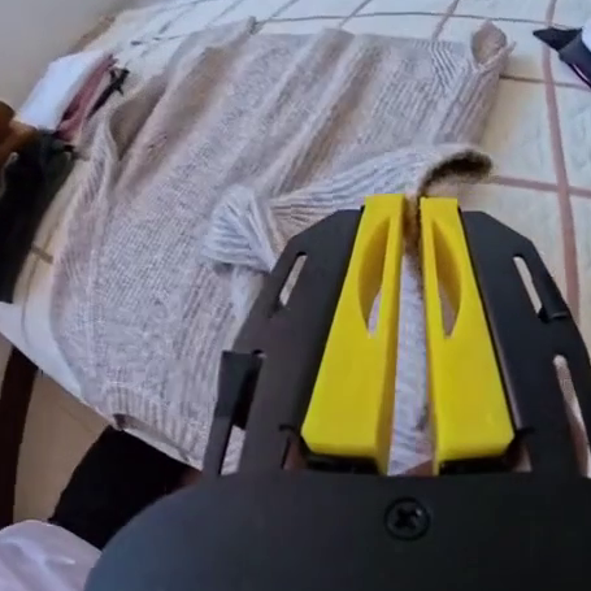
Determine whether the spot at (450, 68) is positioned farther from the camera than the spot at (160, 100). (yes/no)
no
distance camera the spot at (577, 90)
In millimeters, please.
around 311 millimeters
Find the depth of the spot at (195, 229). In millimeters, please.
around 401 millimeters
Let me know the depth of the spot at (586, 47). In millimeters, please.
around 285 millimeters
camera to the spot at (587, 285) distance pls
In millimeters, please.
around 237 millimeters
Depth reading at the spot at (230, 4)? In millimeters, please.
around 713 millimeters
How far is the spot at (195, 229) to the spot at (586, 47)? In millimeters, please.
around 535 millimeters
